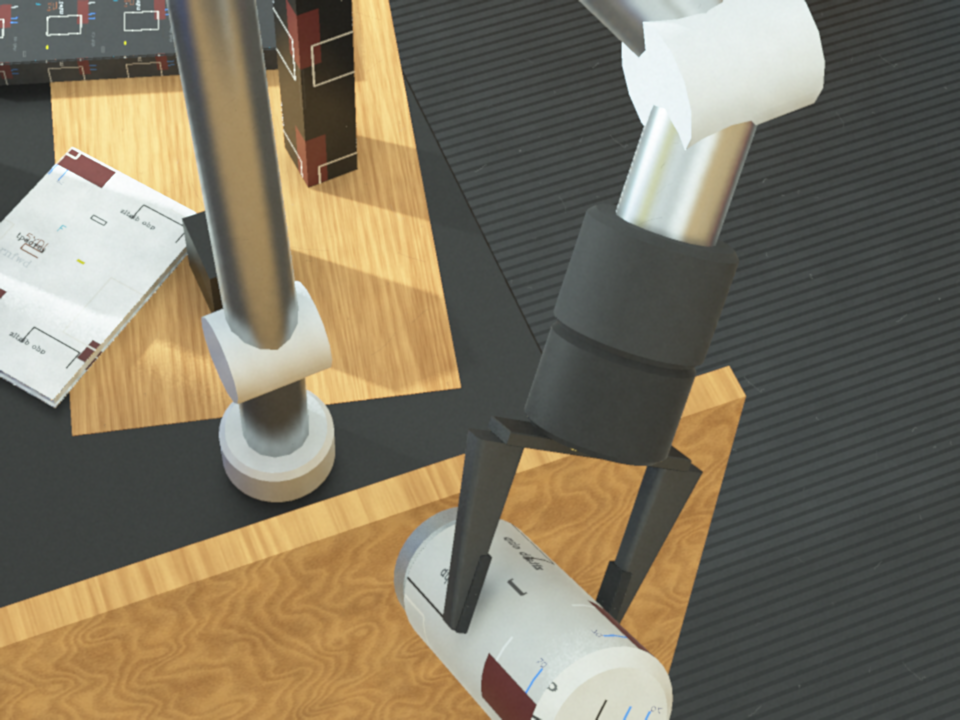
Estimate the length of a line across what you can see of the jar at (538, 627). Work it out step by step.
True size ≈ 6.4 cm
Endpoints: (473, 697), (578, 585)
Apparent size = √((578 − 473)² + (697 − 585)²) = 154 px
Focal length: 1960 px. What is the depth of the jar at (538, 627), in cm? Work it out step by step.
Distance from the camera = focal length × true size ÷ apparent size = 1960 × 6.4 ÷ 154 = 81.5 cm
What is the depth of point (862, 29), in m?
2.382
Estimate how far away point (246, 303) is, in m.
1.105
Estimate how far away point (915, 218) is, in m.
2.228
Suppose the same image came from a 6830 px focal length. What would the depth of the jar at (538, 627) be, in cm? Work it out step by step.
Distance from the camera = focal length × true size ÷ apparent size = 6830 × 6.4 ÷ 154 = 283.8 cm
